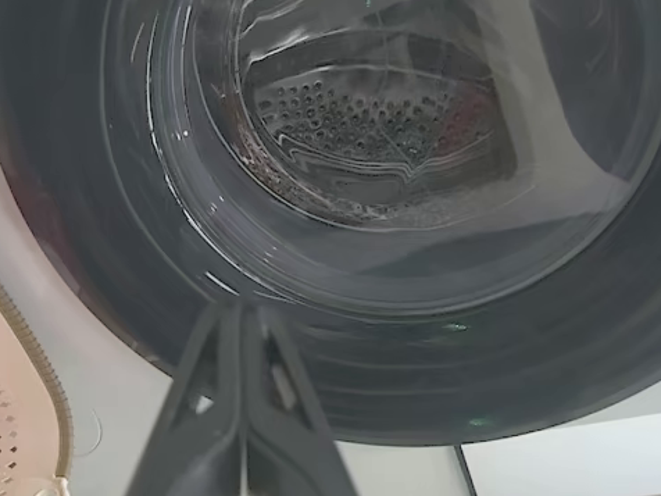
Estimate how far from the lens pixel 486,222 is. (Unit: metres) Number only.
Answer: 0.442
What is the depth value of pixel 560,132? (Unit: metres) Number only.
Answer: 0.407
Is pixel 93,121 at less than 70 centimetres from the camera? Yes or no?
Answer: yes
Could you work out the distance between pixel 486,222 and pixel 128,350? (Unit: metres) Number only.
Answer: 0.273
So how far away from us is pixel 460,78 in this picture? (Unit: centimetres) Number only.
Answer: 39.9
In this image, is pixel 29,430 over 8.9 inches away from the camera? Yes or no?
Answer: yes
